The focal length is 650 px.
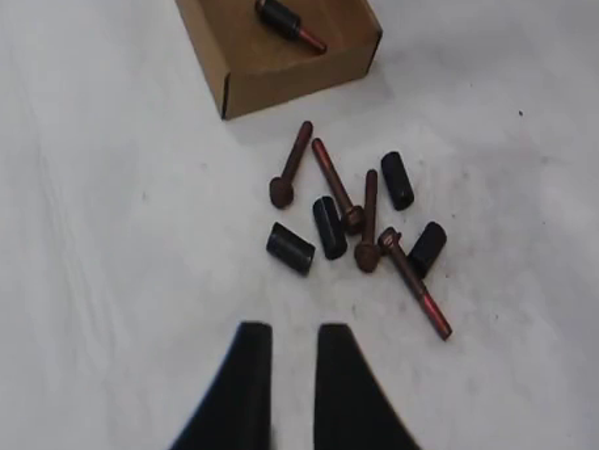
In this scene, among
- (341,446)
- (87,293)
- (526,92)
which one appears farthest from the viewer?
(526,92)

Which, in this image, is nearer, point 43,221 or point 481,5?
point 43,221

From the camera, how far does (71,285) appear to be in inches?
14.69

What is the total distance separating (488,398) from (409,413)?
0.050 meters

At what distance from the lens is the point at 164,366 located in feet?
1.178

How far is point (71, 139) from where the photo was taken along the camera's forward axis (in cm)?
42.6

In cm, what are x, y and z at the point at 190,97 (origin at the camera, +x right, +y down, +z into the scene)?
(-7.9, -9.2, 46.3)

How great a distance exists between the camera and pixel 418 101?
500 mm

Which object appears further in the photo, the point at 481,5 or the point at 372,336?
the point at 481,5

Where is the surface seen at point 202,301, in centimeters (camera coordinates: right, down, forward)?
(-5.7, 4.4, 38.3)

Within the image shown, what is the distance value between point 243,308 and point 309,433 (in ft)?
0.256

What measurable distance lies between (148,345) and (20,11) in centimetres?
28.2

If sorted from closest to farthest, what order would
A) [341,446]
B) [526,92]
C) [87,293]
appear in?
[341,446] < [87,293] < [526,92]

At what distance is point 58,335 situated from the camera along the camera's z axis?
35.7 centimetres

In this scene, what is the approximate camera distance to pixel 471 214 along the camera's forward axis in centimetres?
45.2

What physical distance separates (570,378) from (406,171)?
0.166m

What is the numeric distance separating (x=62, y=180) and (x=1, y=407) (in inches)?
5.54

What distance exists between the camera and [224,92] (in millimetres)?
426

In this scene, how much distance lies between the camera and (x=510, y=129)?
501 mm

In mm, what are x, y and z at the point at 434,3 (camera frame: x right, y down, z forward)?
(118, -194, 559)

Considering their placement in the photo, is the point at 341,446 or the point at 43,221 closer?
the point at 341,446

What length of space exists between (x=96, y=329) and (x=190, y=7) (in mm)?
241

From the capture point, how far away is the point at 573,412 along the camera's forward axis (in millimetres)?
389
